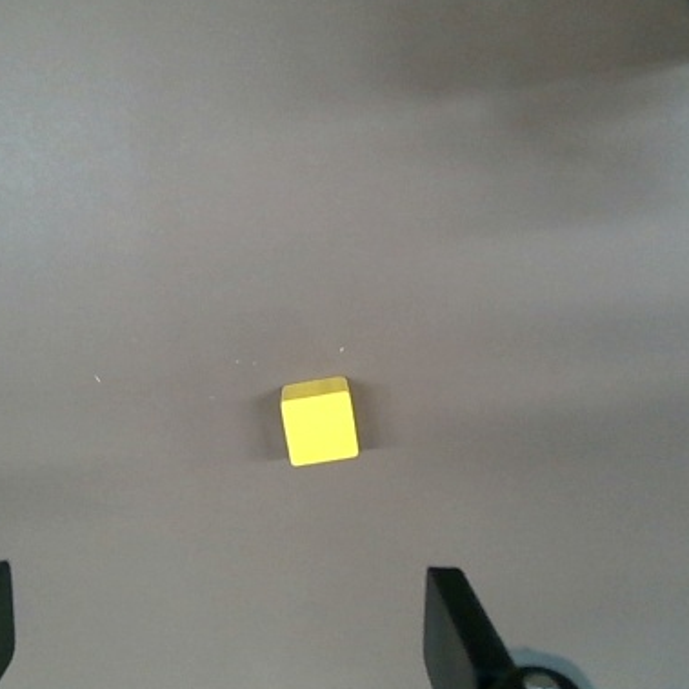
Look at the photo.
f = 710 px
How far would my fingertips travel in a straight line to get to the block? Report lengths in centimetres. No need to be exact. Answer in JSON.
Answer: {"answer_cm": 33}
